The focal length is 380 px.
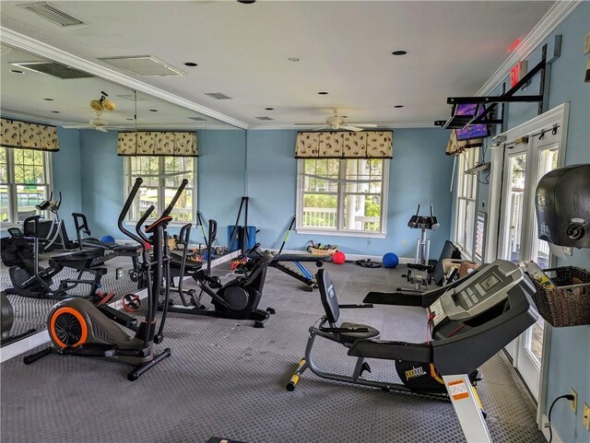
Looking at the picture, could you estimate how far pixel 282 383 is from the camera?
2863 mm

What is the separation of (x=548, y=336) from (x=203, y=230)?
533 centimetres

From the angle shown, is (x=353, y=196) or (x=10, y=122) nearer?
(x=10, y=122)

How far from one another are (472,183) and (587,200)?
4.13 metres

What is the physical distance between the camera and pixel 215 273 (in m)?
6.31

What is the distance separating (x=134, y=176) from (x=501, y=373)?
445 cm

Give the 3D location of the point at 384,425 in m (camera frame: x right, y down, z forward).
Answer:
(0.56, 1.27, 2.39)

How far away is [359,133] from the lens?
7.27m

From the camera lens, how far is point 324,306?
271 cm

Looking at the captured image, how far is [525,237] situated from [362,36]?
1978 millimetres

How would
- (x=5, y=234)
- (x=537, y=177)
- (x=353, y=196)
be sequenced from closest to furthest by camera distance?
(x=537, y=177)
(x=5, y=234)
(x=353, y=196)

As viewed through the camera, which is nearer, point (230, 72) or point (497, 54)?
point (497, 54)

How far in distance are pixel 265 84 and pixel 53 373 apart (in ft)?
11.5

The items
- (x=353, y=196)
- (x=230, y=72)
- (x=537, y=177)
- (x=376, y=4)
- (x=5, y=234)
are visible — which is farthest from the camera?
(x=353, y=196)

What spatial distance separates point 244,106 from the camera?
5922 mm

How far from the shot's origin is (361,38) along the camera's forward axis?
9.67ft

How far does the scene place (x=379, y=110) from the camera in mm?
5906

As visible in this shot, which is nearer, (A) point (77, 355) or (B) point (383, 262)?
(A) point (77, 355)

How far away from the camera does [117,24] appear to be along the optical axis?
2811 millimetres

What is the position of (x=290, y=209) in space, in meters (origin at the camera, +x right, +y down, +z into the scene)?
(-0.09, -0.25, 7.89)

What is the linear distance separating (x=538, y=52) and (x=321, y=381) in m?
2.90

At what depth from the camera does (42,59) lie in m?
3.44

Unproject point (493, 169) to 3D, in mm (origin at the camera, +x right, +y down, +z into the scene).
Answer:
(1933, -511, 3730)
